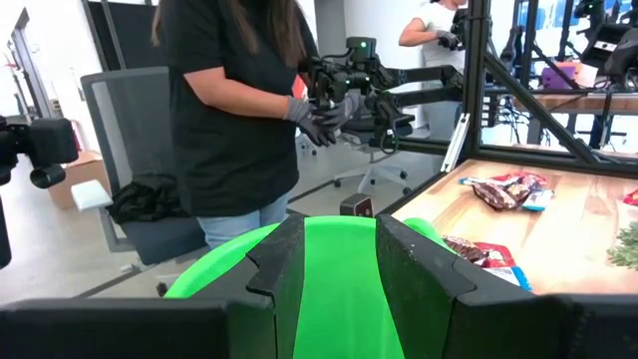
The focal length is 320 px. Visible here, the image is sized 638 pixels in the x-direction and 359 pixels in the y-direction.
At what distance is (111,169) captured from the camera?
1.097 metres

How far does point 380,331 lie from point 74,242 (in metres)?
2.672

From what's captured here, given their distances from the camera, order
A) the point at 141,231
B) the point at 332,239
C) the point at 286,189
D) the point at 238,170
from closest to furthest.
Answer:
1. the point at 332,239
2. the point at 238,170
3. the point at 286,189
4. the point at 141,231

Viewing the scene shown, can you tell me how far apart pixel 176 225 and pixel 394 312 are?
105.8 centimetres

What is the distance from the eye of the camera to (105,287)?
68.39 inches

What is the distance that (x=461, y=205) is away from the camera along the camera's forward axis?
1.781ft

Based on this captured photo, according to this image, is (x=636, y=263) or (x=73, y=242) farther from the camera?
(x=73, y=242)

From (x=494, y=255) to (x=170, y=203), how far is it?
38.78 inches

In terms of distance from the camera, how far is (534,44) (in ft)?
5.523

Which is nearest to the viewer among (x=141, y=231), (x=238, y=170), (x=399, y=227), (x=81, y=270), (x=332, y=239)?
(x=399, y=227)

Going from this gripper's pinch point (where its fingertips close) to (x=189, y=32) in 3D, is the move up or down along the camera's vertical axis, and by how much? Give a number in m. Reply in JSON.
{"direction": "up", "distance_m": 0.309}

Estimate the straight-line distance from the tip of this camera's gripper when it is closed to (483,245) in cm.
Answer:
37.6

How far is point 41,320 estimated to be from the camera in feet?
0.114

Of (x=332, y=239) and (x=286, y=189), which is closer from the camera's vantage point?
(x=332, y=239)

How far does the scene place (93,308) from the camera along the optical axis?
3.6 cm

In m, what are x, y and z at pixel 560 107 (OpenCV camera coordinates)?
(1.170, -0.334, 1.537)

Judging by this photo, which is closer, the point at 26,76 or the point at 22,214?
the point at 26,76

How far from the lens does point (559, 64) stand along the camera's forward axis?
1.733 m

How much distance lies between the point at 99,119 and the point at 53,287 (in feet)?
4.284

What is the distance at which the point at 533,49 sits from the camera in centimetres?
171.2

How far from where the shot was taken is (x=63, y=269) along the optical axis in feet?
6.343

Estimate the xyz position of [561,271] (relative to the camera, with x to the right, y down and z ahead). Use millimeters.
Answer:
(286, 111, 374)

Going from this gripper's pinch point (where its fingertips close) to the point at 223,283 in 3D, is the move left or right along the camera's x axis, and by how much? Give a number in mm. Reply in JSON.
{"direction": "left", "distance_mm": 29}

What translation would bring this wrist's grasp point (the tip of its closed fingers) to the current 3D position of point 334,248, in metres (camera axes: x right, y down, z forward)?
(0.002, 0.035, 0.131)

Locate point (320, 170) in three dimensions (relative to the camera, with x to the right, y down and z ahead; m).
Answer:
(0.034, -0.069, 3.205)

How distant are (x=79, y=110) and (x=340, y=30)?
9.097 feet

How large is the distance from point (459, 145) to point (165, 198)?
0.904 meters
